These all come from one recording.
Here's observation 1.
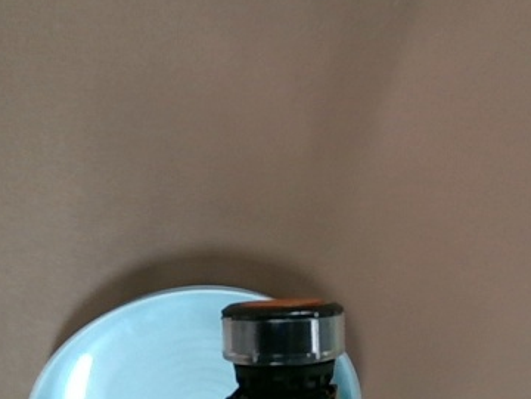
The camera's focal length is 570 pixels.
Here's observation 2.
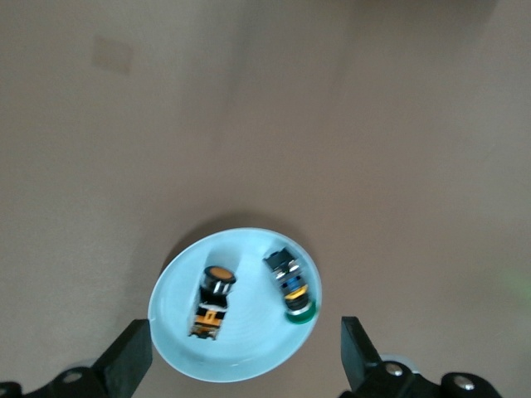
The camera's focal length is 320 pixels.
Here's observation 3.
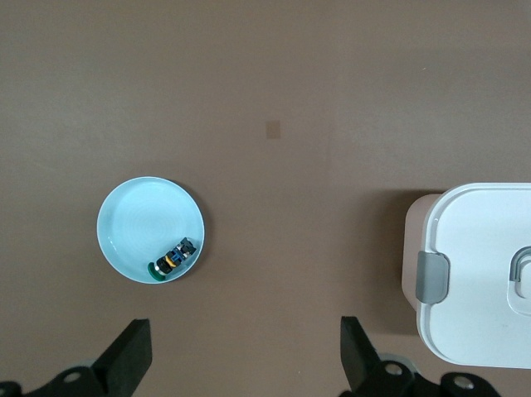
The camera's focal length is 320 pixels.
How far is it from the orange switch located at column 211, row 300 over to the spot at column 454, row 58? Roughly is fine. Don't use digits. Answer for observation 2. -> Thirty-seven centimetres
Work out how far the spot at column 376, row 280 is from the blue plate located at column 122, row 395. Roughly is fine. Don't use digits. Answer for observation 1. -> Sixteen centimetres
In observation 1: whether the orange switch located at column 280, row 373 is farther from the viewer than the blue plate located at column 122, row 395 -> No
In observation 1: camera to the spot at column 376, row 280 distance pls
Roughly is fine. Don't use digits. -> Thirty-three centimetres
